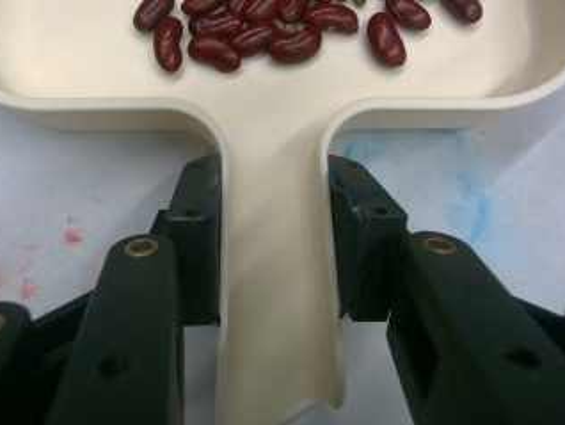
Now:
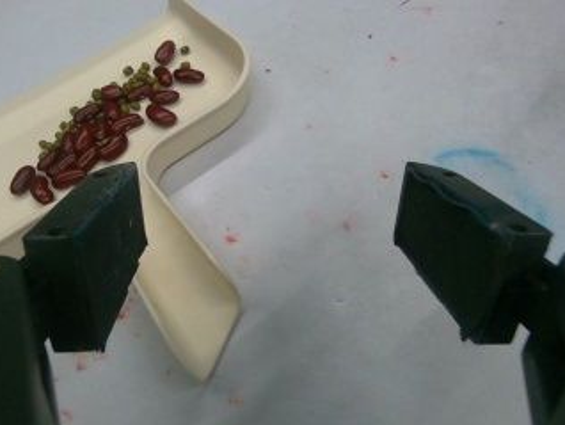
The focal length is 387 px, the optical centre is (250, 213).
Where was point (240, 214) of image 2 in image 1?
[89, 196]
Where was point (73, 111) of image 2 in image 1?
out of view
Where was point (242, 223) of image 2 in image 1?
[92, 210]
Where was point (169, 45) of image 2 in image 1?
out of view
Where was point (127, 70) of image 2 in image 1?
out of view
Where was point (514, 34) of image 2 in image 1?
out of view
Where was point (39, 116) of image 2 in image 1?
out of view
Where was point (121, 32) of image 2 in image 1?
out of view
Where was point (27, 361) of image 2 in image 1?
on the gripper
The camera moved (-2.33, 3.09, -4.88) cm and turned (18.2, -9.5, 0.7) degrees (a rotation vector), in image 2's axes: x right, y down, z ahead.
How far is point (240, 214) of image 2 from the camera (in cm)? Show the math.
Match in image 1: (89, 196)
Lens distortion: small
Corrected for the turn = (89, 196) rotated by (-18.2, 9.5, -0.7) degrees = (157, 321)
Parallax in y = 321 − 214 = 107 px
Pixels from centre = 321 − 213 = 108 px
Depth = (focal length × move down − pixels from centre × move ahead) ÷ parallax = (387 × 3.09 − 108 × (-4.88)) ÷ 107 = (1195.83 − (-527.04)) ÷ 107 = 1722.87 ÷ 107 = 16.1 cm
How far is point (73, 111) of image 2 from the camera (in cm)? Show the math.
Match in image 1: out of view, so can't triangulate
Estimated depth ≈ 20.1 cm
